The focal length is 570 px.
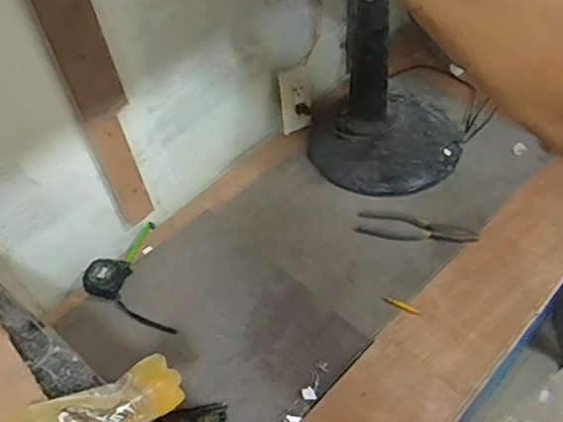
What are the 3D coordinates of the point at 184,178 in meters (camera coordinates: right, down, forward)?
(-0.179, -0.058, 1.071)

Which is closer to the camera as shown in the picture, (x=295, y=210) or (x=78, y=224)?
(x=78, y=224)

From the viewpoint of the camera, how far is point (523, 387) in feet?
5.522

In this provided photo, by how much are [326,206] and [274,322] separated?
0.254 metres

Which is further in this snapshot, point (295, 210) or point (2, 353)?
point (295, 210)

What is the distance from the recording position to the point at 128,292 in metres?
0.941

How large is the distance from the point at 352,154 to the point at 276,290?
0.313m

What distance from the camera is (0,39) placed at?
2.348ft

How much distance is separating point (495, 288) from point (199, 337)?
488mm

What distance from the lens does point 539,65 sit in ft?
1.064

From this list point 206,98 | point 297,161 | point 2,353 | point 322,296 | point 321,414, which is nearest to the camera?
point 2,353

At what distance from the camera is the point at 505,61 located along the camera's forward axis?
333 millimetres

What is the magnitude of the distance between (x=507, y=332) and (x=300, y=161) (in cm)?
49.1

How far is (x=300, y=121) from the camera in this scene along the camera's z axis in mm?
1181

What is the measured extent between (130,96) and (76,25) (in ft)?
0.499

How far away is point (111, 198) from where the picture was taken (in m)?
0.968

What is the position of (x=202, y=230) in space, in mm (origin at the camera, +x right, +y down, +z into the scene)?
(-141, 36, 1029)

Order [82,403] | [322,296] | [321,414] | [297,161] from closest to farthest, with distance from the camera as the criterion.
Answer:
[82,403] < [321,414] < [322,296] < [297,161]

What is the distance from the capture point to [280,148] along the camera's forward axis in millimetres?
1161

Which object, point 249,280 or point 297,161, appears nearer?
point 249,280

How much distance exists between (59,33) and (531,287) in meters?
0.786

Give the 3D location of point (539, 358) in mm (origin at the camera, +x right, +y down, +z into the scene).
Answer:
(774, 441, 1675)

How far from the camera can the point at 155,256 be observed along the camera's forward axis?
3.222 feet
